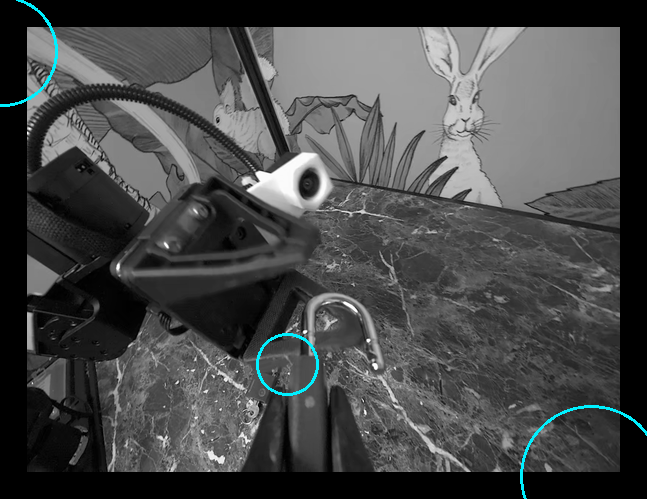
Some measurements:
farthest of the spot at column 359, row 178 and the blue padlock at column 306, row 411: The spot at column 359, row 178.
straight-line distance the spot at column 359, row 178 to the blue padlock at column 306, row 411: 677 millimetres.
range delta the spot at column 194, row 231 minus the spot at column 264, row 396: -225 millimetres.
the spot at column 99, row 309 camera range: 164 millimetres.
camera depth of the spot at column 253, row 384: 353 millimetres.
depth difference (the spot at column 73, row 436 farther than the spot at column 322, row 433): 286 millimetres.
